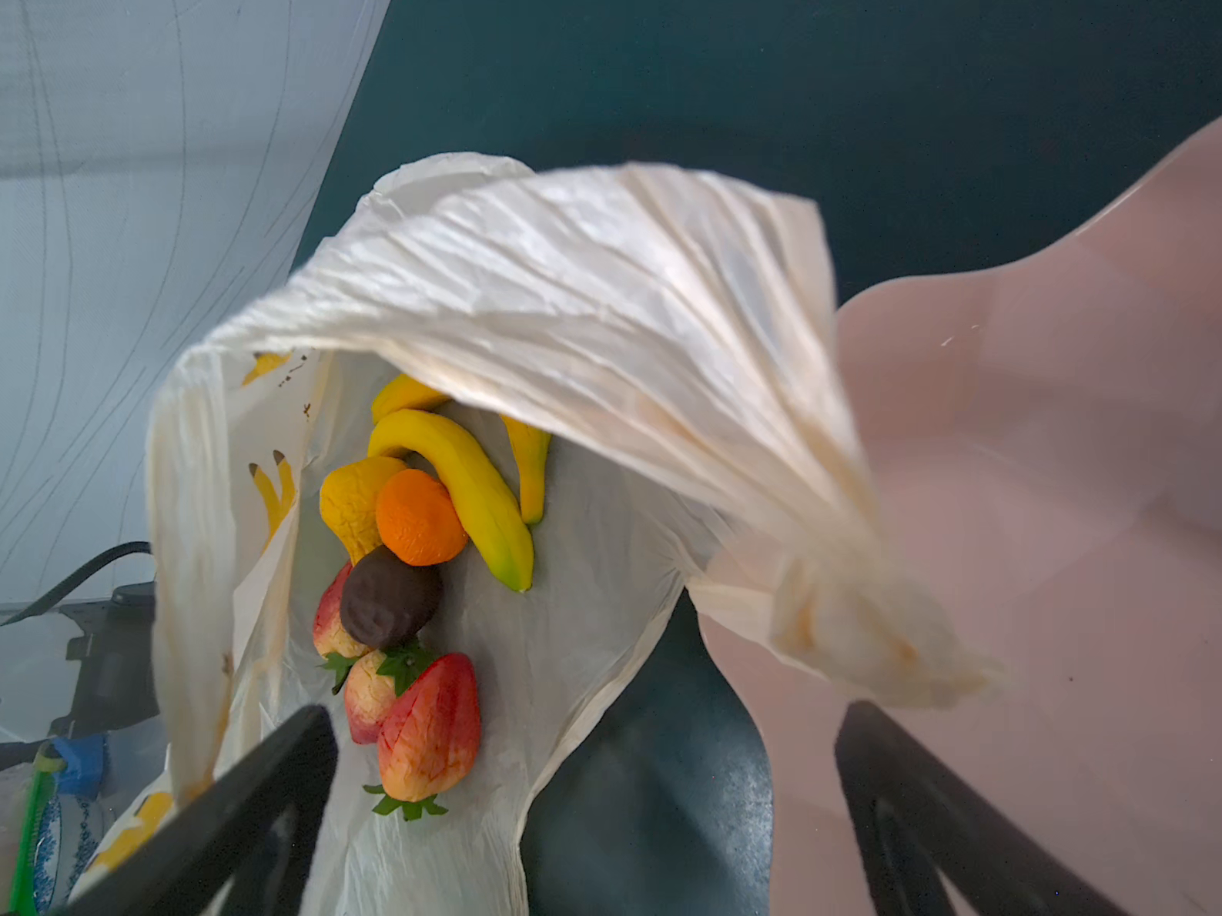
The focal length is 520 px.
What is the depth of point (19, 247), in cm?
48.7
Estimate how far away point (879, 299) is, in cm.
16.5
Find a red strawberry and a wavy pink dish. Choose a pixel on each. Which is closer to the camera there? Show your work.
Red strawberry: pixel (430, 731), depth ≈ 26.9 cm
Wavy pink dish: pixel (1076, 388), depth ≈ 16.2 cm
Depths: 16.2 < 26.9
Closer to the camera: wavy pink dish
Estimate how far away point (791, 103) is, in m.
0.255
